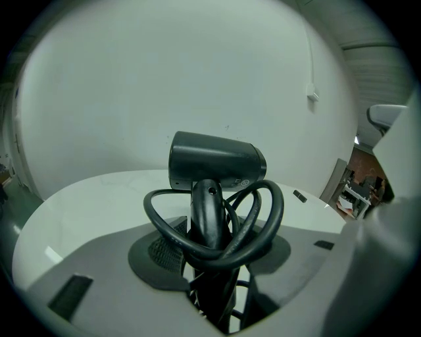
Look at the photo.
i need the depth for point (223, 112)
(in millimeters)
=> 370
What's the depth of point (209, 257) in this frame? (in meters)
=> 0.062
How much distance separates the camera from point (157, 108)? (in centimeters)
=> 32.5
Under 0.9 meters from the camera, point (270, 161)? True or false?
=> True.
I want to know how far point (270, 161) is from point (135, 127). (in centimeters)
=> 66.8
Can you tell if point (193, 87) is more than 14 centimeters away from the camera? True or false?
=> True.
